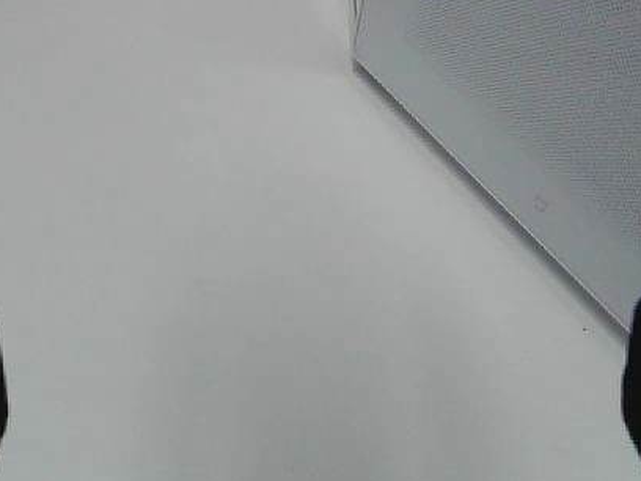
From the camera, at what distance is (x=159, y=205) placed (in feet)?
1.478

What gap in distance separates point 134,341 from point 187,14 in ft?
0.896

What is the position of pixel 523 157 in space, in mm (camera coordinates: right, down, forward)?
(112, -45, 425)

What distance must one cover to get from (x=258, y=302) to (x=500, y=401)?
13.2 centimetres

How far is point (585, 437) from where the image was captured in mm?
389

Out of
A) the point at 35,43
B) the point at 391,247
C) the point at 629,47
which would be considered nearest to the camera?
the point at 629,47

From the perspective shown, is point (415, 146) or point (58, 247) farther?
point (415, 146)

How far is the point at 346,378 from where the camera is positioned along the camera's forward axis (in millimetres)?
395

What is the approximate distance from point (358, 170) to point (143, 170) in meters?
0.132

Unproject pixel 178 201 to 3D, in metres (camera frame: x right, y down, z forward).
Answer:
(-0.083, -0.023, 0.453)

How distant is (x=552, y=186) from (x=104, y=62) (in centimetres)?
30.6

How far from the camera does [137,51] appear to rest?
1.744 ft

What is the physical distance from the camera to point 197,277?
0.423 meters

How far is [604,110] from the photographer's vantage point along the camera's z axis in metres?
0.363

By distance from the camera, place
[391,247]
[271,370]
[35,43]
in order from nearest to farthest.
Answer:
1. [271,370]
2. [391,247]
3. [35,43]

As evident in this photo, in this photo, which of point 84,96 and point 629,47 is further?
point 84,96

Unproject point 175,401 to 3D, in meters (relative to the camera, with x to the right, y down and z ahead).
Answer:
(-0.069, 0.075, 0.379)

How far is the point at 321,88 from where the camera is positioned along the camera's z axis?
524 millimetres

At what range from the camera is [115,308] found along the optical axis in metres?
0.406

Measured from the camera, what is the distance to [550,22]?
14.45 inches

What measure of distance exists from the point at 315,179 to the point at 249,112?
0.234 ft

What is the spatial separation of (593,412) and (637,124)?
14.4 centimetres

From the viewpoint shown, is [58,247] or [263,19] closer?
[58,247]
